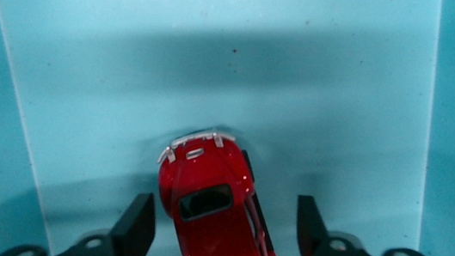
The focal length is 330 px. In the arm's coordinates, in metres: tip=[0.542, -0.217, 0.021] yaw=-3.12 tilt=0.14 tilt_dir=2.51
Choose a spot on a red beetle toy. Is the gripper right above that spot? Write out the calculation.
Red beetle toy: pixel (213, 225)
Spot straight below the gripper: (227, 210)
Gap right in the image ≈ -0.007 m
Gap up in the image ≈ 0.003 m
Image right, in the arm's axes = (cos(yaw), sin(yaw)) = (cos(-3.12), sin(-3.12)) = (-1.000, -0.022)
Image up, in the arm's axes = (-sin(yaw), cos(yaw)) = (0.022, -1.000)
Move = gap right × image right + gap up × image up = -0.007 × (-1.000, -0.022) + 0.003 × (0.022, -1.000) = (0.007, -0.003) m
New position = tip + move = (0.542, -0.217) + (0.007, -0.003) = (0.549, -0.220) m
Distance to move = √(0.007² + (-0.003)²) = 0.008 m
Lined up (within 0.02 m)? 0.008 < 0.02, so yes
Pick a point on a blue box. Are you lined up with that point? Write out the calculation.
Blue box: pixel (231, 11)
Spot straight below the gripper: (227, 210)
Gap right in the image ≈ 0.005 m
Gap up in the image ≈ 0.096 m
Image right, in the arm's axes = (cos(yaw), sin(yaw)) = (cos(-3.12), sin(-3.12)) = (-1.000, -0.022)
Image up, in the arm's axes = (-sin(yaw), cos(yaw)) = (0.022, -1.000)
Move = gap right × image right + gap up × image up = 0.005 × (-1.000, -0.022) + 0.096 × (0.022, -1.000) = (-0.003, -0.096) m
New position = tip + move = (0.542, -0.217) + (-0.003, -0.096) = (0.539, -0.313) m
Distance to move = √((-0.003)² + (-0.096)²) = 0.096 m
Lined up (within 0.02 m)? 0.096 ≥ 0.02, so no
